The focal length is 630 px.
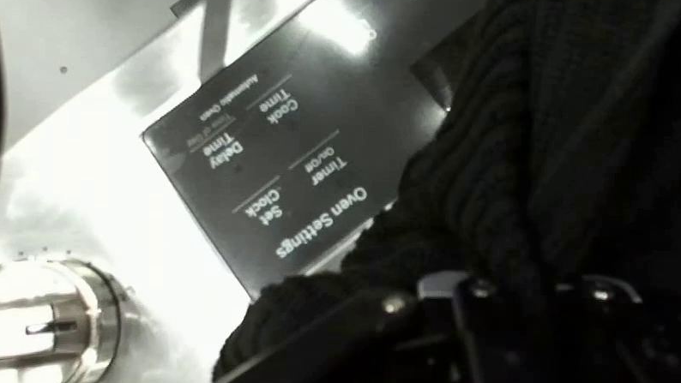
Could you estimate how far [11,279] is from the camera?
8.63 inches

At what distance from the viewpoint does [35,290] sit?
21.7 cm

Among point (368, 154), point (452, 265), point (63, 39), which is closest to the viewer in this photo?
point (452, 265)

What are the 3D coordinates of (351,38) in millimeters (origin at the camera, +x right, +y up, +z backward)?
(4, 56, -230)

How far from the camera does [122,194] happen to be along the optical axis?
238 millimetres

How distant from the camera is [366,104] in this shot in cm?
22.5

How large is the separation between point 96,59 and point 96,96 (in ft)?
3.416

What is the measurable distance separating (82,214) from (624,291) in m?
0.191

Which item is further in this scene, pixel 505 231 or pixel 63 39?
pixel 63 39

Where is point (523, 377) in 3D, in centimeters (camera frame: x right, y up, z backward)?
(2.7, -2.7, -9.0)

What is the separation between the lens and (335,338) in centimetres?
10.9

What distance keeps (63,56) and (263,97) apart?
1.105 m

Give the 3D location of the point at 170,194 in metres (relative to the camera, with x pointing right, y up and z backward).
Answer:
(-0.061, -0.001, -0.235)

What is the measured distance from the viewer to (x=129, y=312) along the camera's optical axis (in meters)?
0.229

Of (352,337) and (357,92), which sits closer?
(352,337)

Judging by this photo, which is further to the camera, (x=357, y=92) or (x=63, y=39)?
(x=63, y=39)

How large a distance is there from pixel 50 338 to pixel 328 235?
9.2 cm

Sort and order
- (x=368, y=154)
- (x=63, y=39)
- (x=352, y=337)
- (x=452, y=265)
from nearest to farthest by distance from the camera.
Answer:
(x=352, y=337) → (x=452, y=265) → (x=368, y=154) → (x=63, y=39)

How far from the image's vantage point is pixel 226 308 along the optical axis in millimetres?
223

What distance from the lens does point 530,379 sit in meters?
0.090

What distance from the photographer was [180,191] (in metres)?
0.234

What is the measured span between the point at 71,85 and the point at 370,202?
1.127 metres

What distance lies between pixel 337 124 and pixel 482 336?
136 millimetres
